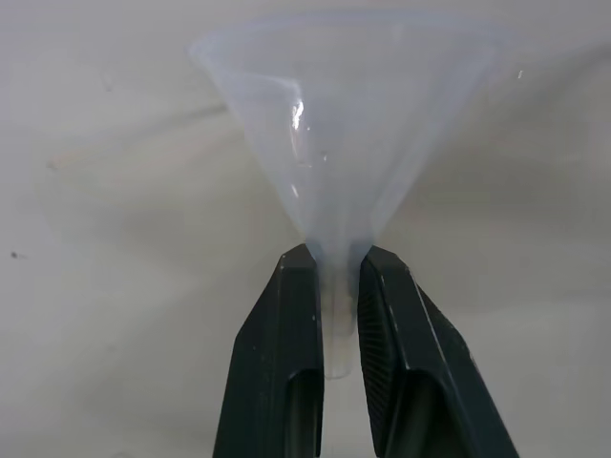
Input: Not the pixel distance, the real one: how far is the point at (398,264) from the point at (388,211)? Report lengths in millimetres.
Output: Around 20 millimeters, point to point.
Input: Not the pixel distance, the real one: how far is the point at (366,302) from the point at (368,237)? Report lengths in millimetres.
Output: Around 20 millimeters, point to point.
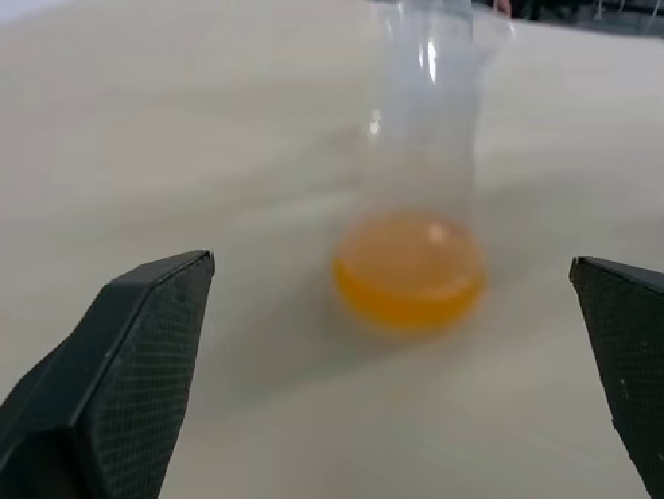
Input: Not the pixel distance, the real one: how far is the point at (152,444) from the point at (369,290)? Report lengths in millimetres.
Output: Around 186 millimeters, point to point.
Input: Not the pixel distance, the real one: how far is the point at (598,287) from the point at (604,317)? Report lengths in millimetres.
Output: Around 5 millimeters, point to point.
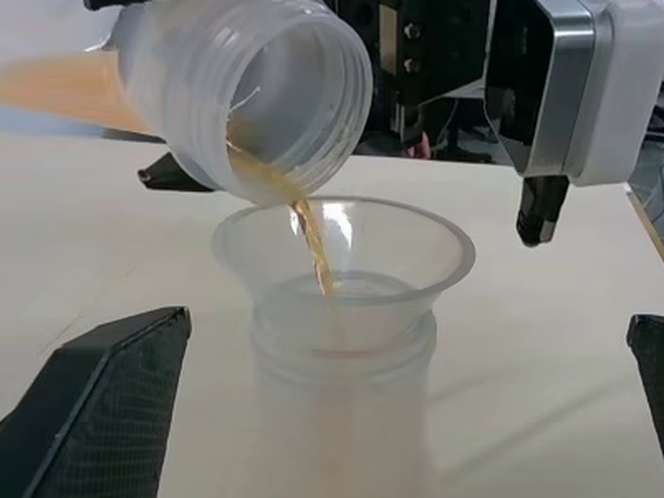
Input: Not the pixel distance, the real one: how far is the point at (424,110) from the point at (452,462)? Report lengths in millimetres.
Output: Around 183 millimeters, point to point.
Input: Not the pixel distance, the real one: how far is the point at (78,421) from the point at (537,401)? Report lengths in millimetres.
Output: Around 305 millimeters, point to point.
